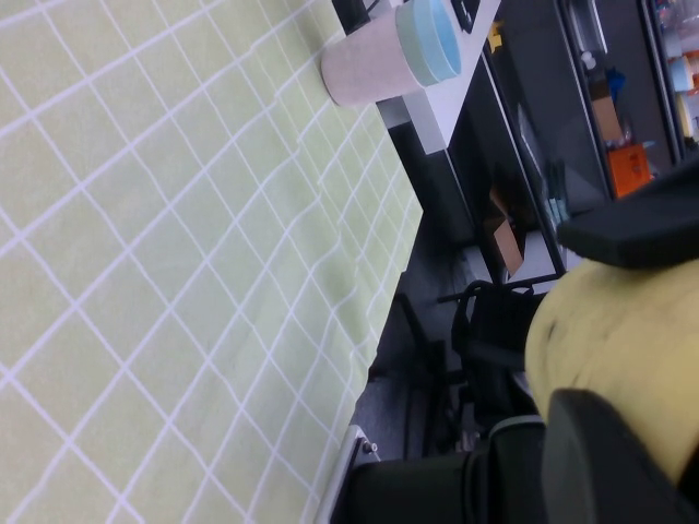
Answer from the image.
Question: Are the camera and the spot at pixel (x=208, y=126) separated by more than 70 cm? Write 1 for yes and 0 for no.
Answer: 0

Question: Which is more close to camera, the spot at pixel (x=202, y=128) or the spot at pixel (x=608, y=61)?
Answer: The spot at pixel (x=202, y=128)

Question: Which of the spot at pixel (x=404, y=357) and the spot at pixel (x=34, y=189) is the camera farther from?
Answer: The spot at pixel (x=404, y=357)

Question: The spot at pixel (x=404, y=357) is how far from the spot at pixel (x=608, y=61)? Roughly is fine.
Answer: 137 cm

